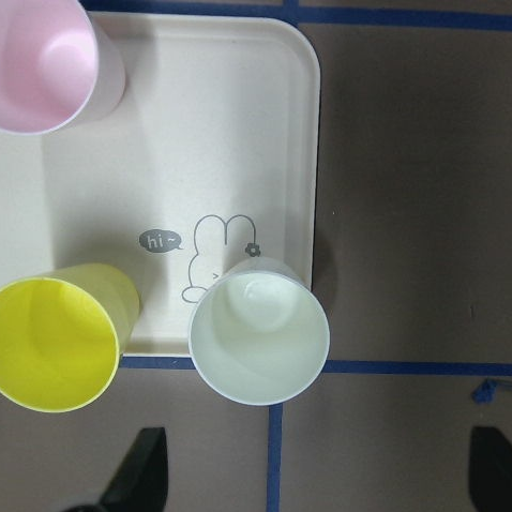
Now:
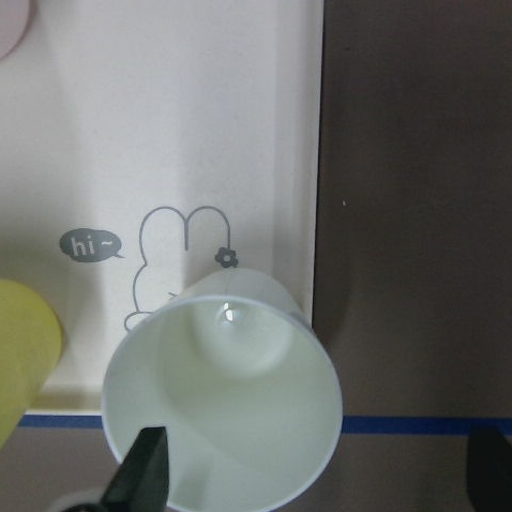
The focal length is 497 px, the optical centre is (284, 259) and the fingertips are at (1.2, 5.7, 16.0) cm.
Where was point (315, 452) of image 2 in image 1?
[310, 369]
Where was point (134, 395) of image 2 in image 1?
[202, 335]
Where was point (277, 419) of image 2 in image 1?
[287, 353]
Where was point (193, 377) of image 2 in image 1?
[229, 331]
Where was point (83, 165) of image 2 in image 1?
[156, 186]
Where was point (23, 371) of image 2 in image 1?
[128, 320]
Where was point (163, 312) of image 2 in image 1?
[216, 284]
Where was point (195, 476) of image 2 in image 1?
[236, 383]
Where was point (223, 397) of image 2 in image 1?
[250, 343]
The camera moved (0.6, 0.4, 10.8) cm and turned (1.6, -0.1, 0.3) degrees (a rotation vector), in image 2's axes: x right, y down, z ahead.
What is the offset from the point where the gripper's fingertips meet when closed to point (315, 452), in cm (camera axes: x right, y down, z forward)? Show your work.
Same point in image 1: (310, 369)
Lens distortion: small
Corrected for the turn = (310, 369) rotated by (-1.6, 0.1, -0.3) degrees = (312, 384)
Parallax in y = 384 − 452 = -68 px
Pixels from centre = 384 − 259 = 125 px
Depth = (focal length × move down − pixels from centre × move ahead) ÷ parallax = (497 × 0.4 − 125 × 10.8) ÷ (-68) = (198.8 − 1350) ÷ (-68) = -1151.2 ÷ (-68) = 16.9 cm
Right of the camera = (x − centre x) × depth ÷ focal length = (315 − 284) × 16.9 ÷ 497 = 1.1 cm
Down from the camera = (y − centre y) × depth ÷ focal length = (452 − 259) × 16.9 ÷ 497 = 6.6 cm
From the fingertips = (right, down, depth) − fingertips = (1.1, 6.6, 16.9) − (1.2, 5.7, 16.0) = (-0.1, 0.9, 0.9) cm
Between the fingers? maybe
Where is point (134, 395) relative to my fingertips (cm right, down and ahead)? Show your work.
Same point in image 1: (202, 335)
Lens distortion: small
Corrected for the turn = (202, 335) rotated by (-1.6, 0.1, -0.3) degrees = (203, 350)
Parallax in x = 203 − 134 = 69 px
Pixels from centre = 203 − 284 = -81 px
Depth = (focal length × move right − pixels from centre × move ahead) ÷ parallax = (497 × 0.6 − (-81) × 10.8) ÷ 69 = (298.2 − (-874.8)) ÷ 69 = 1173 ÷ 69 = 17.0 cm
Right of the camera = (x − centre x) × depth ÷ focal length = (134 − 284) × 17.0 ÷ 497 = -5.1 cm
Down from the camera = (y − centre y) × depth ÷ focal length = (395 − 259) × 17.0 ÷ 497 = 4.7 cm
From the fingertips = (right, down, depth) − fingertips = (-5.1, 4.7, 17.0) − (1.2, 5.7, 16.0) = (-6.3, -1.0, 1.0) cm
Between the fingers? no
